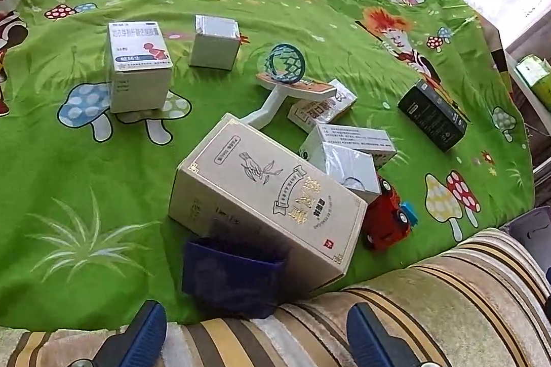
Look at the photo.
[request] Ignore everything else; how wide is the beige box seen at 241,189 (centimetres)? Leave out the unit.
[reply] 5.5
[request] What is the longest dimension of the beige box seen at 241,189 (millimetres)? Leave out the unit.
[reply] 95
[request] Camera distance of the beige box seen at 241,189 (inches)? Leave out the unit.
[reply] 5.8
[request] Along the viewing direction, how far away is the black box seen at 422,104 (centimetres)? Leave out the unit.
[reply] 30.6
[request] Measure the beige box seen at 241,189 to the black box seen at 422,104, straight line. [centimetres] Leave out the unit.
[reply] 28.1
